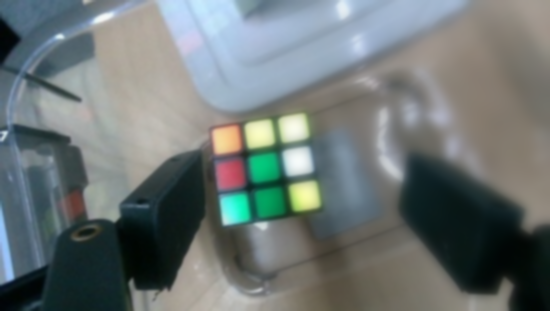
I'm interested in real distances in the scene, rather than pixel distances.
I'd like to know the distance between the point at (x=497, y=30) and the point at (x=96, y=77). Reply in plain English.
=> The straight-line distance between the point at (x=497, y=30) and the point at (x=96, y=77) is 32.9 centimeters.
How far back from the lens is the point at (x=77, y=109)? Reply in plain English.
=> The camera sees the point at (x=77, y=109) at a depth of 23.4 centimeters.
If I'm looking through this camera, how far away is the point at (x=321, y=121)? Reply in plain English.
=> The point at (x=321, y=121) is at a depth of 21.7 centimeters.
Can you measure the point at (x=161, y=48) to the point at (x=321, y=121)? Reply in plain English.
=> Taking depth into account, the point at (x=161, y=48) and the point at (x=321, y=121) are 14.8 centimeters apart.
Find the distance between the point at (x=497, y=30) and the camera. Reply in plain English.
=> The distance from the camera to the point at (x=497, y=30) is 22.0 centimeters.
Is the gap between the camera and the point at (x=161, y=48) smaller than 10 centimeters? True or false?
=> false
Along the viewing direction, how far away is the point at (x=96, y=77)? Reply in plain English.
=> Looking through the camera, the point at (x=96, y=77) is about 23.8 centimeters away.
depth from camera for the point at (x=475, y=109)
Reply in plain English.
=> From the lens, the point at (x=475, y=109) is about 21.1 centimeters away.
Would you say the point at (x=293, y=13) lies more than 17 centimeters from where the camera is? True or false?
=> true
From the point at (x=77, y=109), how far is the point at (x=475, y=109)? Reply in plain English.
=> In the real scene, the point at (x=77, y=109) and the point at (x=475, y=109) are separated by 31.8 centimeters, point to point.
